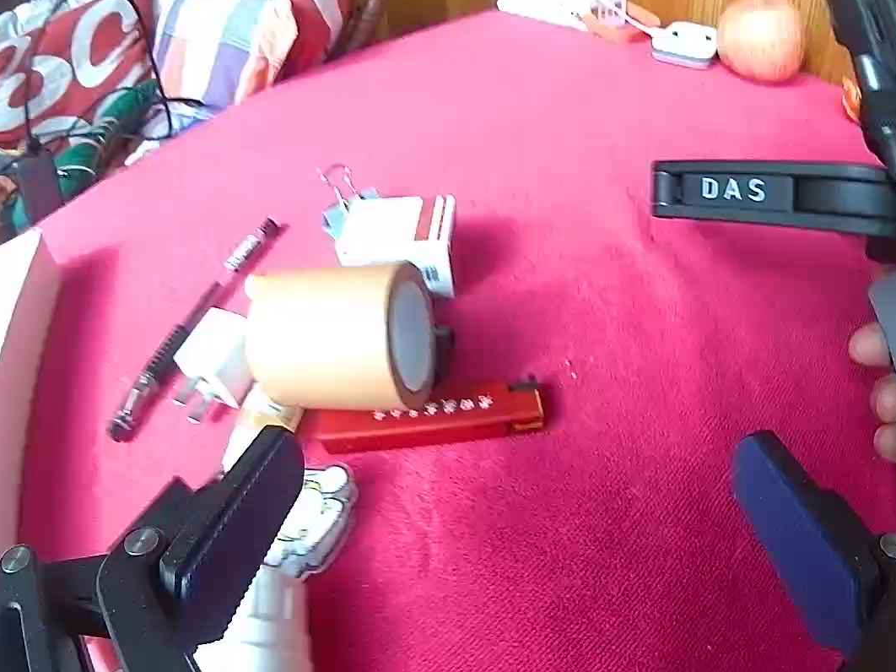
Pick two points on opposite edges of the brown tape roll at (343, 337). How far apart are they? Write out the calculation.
Actual size ≈ 4.2 cm
Edge pixels: (337, 268), (343, 408)
Size in pixels = √((343 − 337)² + (408 − 268)²) = 140 px
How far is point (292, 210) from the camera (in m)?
0.280
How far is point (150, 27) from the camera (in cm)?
58.6
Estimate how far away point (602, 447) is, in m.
0.173
